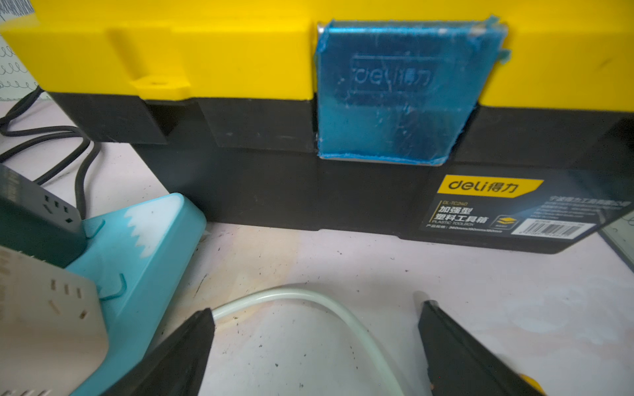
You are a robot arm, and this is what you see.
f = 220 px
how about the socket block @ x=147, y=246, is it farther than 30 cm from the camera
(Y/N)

N.

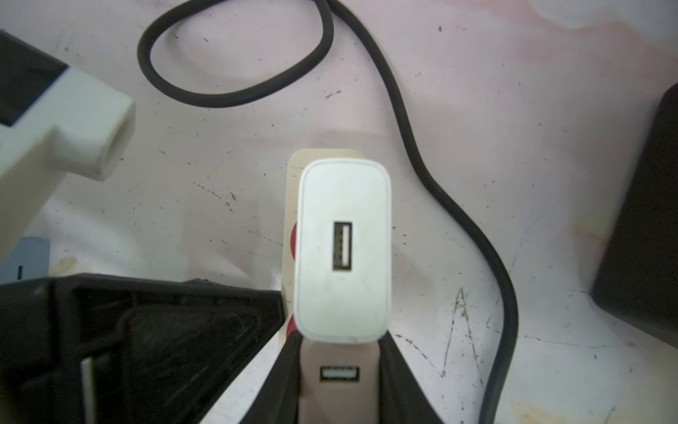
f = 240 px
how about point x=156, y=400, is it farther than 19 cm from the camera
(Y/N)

N.

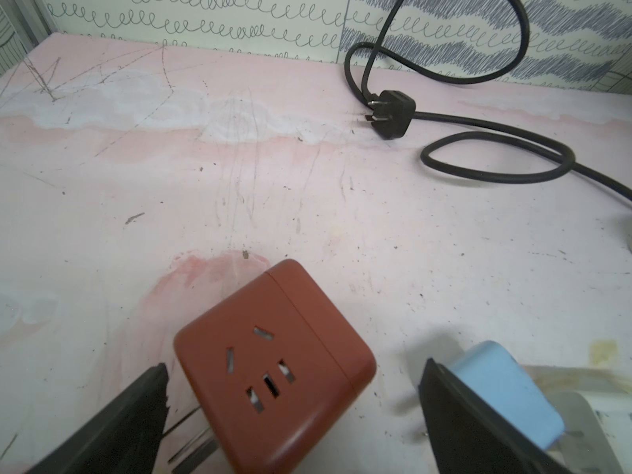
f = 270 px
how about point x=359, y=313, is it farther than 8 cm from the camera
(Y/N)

Y.

